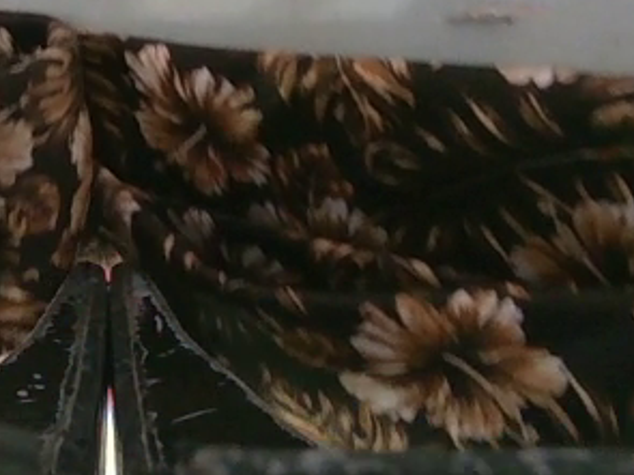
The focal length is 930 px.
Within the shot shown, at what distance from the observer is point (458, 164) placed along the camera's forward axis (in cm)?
11.1

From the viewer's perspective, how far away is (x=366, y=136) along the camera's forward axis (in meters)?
0.12

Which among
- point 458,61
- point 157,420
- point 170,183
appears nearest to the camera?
point 157,420

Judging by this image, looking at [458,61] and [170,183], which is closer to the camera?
[458,61]

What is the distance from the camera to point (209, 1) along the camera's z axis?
126 mm

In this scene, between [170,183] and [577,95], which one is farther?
[170,183]

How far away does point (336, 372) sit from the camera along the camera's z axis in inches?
4.90

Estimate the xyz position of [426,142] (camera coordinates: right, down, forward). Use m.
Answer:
(0.012, -0.011, 0.112)

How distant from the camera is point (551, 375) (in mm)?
111

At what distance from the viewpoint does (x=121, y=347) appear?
10.5 cm

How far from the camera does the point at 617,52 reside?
10.3 cm

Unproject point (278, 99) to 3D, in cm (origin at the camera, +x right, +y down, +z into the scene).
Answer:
(-0.5, -1.8, 12.0)

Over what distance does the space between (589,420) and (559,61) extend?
3.9 cm

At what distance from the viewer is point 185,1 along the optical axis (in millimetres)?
128

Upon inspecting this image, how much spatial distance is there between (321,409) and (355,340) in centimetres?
1.3

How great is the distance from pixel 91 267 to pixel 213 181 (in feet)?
0.07

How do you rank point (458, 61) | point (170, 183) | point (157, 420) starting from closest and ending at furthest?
1. point (157, 420)
2. point (458, 61)
3. point (170, 183)

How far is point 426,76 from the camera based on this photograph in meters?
0.11

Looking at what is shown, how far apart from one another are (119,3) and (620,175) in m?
0.07

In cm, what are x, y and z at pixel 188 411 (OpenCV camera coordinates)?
(-1.2, 1.6, 8.6)

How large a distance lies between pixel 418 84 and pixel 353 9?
0.045 feet

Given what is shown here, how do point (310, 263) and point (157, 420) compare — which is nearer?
point (157, 420)
